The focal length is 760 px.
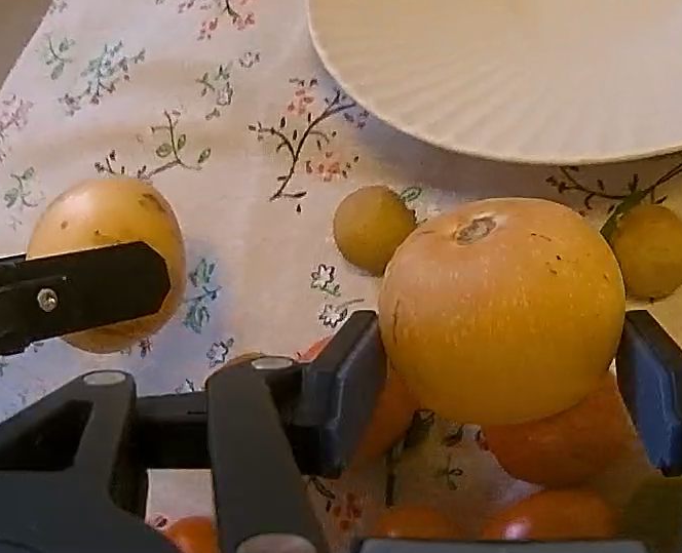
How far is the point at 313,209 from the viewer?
0.906 ft

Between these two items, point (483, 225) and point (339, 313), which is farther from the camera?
point (339, 313)

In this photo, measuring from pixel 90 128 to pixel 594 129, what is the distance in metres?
0.240

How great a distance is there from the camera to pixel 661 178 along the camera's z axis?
0.711ft

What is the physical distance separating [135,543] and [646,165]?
0.661 ft

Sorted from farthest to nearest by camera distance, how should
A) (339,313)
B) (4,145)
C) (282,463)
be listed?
(4,145)
(339,313)
(282,463)

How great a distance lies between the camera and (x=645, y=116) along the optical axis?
7.74 inches

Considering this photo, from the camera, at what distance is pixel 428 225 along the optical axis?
0.143 metres

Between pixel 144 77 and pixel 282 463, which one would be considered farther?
pixel 144 77

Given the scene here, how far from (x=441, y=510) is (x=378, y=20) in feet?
0.541

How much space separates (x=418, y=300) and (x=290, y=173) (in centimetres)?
16.3

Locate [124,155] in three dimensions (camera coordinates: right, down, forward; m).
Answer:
(-0.097, -0.050, 0.327)

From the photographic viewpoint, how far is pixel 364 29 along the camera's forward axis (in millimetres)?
255

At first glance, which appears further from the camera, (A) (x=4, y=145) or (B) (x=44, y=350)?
(A) (x=4, y=145)

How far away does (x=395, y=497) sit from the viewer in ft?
0.721

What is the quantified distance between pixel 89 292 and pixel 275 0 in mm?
217

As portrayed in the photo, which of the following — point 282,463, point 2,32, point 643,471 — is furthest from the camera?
point 2,32

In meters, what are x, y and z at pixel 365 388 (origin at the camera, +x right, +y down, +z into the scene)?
(0.003, 0.018, 0.121)

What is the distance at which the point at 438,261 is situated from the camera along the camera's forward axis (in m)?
0.133

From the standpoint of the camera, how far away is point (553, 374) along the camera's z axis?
0.407 feet

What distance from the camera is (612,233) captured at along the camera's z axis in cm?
20.6

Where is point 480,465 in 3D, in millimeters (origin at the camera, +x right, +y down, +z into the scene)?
(38, 55, 213)

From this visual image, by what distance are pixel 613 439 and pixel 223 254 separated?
15.9 centimetres
